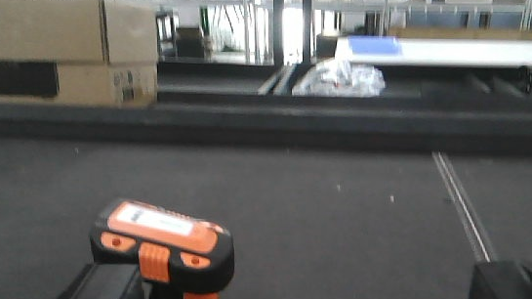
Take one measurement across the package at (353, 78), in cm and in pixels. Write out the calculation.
Real span: about 26.8 cm
Edge pixels: (303, 78), (383, 78)
Apparent span = 383 - 303 = 80 px
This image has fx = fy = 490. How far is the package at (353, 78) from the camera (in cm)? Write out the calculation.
Depth = focal length * real span / apparent span = 490 * 26.8 / 80 = 164.2 cm
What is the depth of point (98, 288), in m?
0.102
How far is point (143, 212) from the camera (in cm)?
38.2
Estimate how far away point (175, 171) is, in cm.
87.9
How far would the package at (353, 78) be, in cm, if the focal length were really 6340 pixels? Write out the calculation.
Depth = focal length * real span / apparent span = 6340 * 26.8 / 80 = 2123.9 cm
